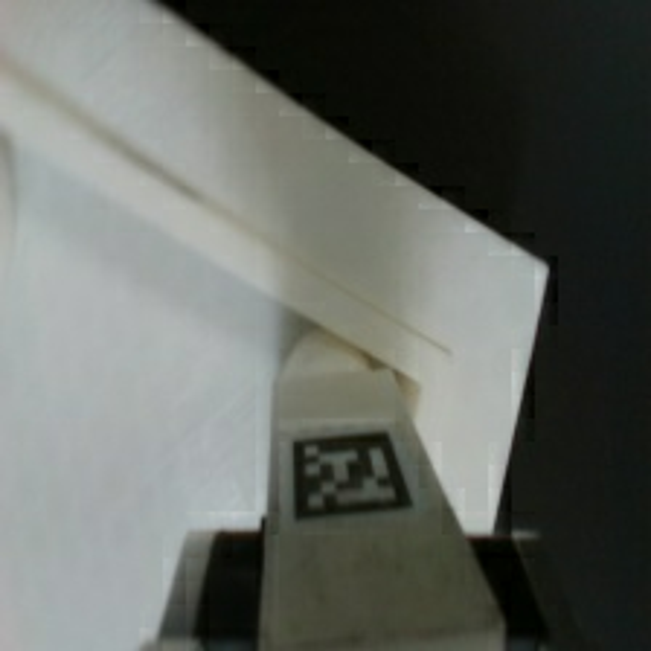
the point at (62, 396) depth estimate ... 14.1 centimetres
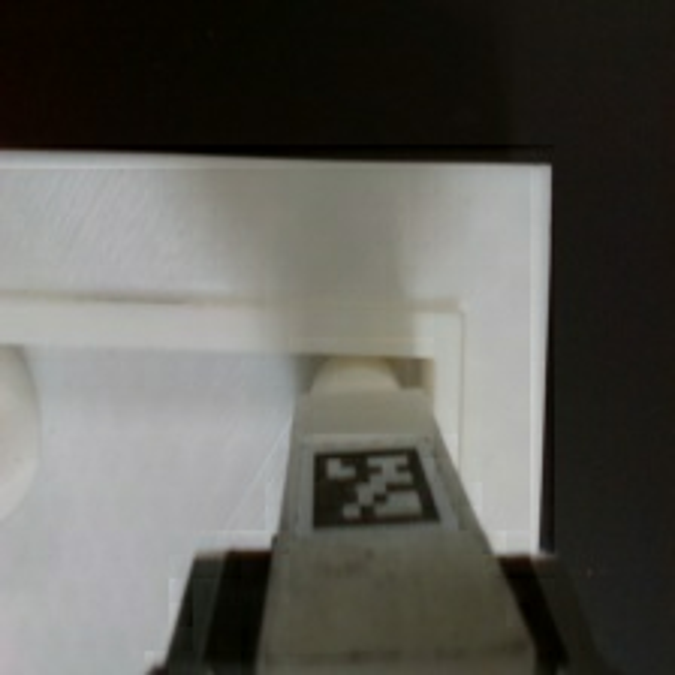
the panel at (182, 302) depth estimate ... 11.8 centimetres
